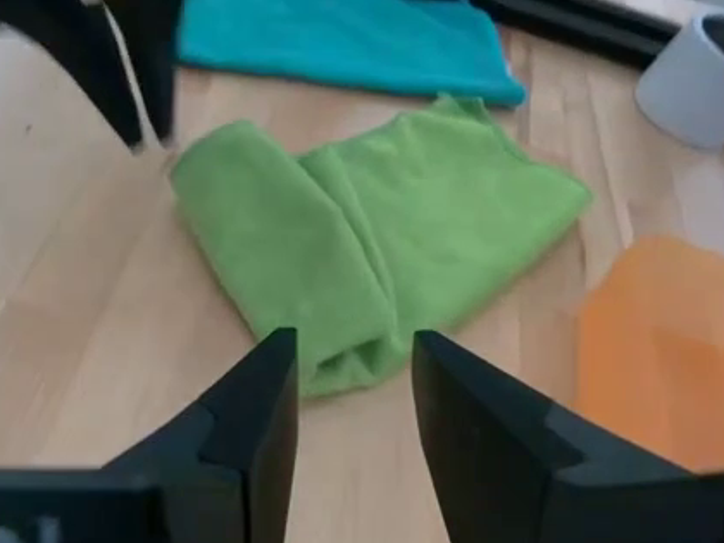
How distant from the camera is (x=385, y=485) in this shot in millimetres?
264

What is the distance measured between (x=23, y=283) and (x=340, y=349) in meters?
0.16

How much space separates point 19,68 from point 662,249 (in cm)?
40.3

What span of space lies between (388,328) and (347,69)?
220 mm

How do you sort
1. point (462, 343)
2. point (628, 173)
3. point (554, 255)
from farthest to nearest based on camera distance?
point (628, 173)
point (554, 255)
point (462, 343)

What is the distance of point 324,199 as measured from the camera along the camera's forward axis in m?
0.31

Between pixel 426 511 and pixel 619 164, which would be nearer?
pixel 426 511

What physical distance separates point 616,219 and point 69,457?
381 mm

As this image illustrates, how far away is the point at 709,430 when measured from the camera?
0.34 metres

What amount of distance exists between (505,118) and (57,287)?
349 millimetres

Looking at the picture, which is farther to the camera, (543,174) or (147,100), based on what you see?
(543,174)

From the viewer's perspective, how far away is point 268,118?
372mm

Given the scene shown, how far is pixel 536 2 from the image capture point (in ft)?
1.83

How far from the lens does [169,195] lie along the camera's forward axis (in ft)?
1.03

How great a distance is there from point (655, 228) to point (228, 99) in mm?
321

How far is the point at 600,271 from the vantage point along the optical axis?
0.39 metres

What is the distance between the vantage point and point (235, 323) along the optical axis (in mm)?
284

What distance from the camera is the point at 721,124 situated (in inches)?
19.43

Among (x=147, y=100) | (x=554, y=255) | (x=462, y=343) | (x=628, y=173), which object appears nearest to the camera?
(x=147, y=100)

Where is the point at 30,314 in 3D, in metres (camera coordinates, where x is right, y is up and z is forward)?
(-0.160, -0.021, 0.253)

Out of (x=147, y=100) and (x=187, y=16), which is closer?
(x=147, y=100)

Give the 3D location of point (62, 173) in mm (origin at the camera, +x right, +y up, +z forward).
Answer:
(-170, 56, 300)

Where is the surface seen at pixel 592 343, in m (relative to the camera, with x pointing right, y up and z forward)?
(0.135, -0.043, 0.343)
